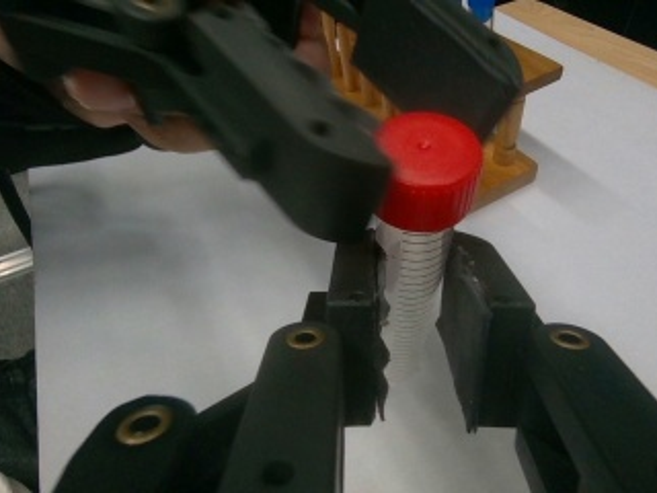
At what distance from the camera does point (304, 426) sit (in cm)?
5.4

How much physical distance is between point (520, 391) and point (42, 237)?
0.349m

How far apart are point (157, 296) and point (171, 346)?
3.9cm

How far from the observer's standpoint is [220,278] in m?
0.284

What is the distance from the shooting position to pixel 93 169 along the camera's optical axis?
380 millimetres

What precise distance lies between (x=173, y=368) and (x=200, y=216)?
117 millimetres

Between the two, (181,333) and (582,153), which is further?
(582,153)

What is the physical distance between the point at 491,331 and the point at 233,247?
0.800 ft

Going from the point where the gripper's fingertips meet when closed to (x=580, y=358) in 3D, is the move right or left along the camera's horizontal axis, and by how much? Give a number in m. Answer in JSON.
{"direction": "right", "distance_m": 0.019}

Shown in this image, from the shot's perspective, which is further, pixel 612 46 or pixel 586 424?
pixel 612 46

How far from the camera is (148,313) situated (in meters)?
0.273

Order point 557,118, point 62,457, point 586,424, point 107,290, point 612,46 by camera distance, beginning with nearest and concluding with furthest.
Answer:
1. point 586,424
2. point 62,457
3. point 107,290
4. point 557,118
5. point 612,46

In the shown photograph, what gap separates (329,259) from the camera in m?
0.281

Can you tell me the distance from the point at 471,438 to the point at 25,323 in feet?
4.217

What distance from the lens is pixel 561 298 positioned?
0.787ft

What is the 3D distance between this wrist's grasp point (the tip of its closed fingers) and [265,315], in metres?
0.162

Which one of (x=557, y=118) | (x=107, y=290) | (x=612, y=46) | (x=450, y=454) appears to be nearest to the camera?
(x=450, y=454)

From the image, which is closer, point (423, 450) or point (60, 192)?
point (423, 450)

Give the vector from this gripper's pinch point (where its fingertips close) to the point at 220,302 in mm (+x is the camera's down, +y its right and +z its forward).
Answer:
(25, -82, 160)

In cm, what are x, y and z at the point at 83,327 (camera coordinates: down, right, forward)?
(4.8, -14.3, 27.3)

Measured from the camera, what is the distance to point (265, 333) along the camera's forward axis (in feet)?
0.826

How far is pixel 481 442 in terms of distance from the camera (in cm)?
19.7

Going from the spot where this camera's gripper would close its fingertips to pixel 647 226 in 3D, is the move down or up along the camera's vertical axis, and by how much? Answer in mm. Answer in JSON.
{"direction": "up", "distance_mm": 21}

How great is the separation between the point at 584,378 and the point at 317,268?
0.223 m

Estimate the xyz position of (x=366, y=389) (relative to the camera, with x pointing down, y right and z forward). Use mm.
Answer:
(25, 7, 78)

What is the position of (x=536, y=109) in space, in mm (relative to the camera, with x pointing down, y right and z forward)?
(-115, 176, 361)

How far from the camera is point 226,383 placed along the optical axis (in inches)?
9.29
